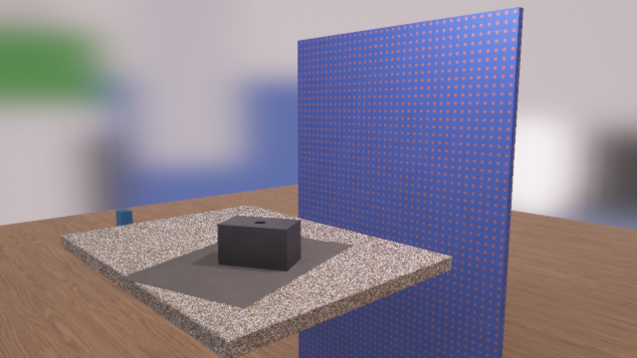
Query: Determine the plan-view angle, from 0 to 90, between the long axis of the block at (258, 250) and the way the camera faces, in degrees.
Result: 74°.
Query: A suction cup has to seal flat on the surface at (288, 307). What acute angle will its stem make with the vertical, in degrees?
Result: 0°.
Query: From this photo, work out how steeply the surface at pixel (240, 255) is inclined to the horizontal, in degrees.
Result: 90°.
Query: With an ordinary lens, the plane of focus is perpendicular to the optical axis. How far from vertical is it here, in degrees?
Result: 8°.
